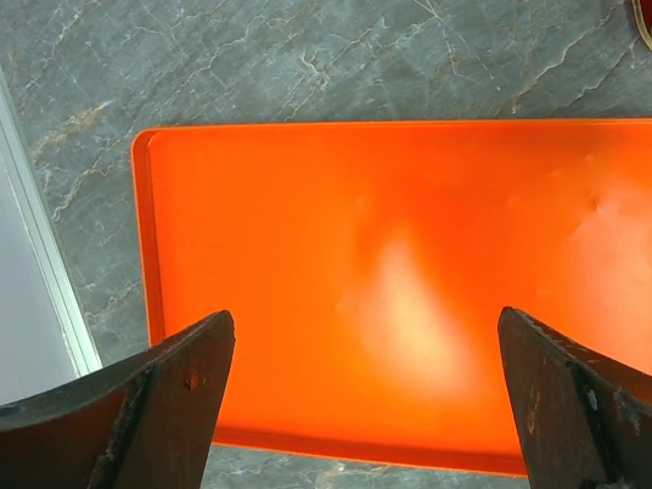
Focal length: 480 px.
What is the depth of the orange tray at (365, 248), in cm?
29.0
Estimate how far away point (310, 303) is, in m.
0.294
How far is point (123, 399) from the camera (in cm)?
8.3
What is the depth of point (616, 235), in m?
0.256
